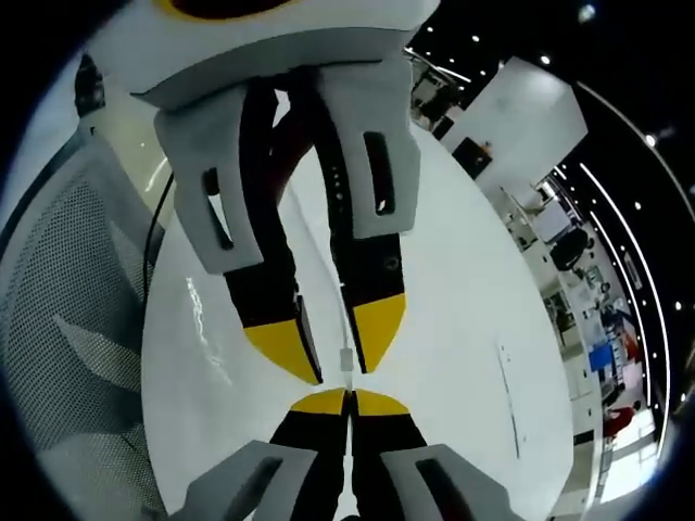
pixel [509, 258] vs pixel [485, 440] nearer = pixel [485, 440]
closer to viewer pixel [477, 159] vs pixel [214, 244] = pixel [214, 244]
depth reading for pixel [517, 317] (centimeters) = 52.1
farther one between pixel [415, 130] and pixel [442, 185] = pixel [415, 130]
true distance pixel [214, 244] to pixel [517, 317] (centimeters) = 71.1
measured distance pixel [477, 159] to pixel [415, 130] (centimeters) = 107.7
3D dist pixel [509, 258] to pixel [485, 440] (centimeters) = 69.3
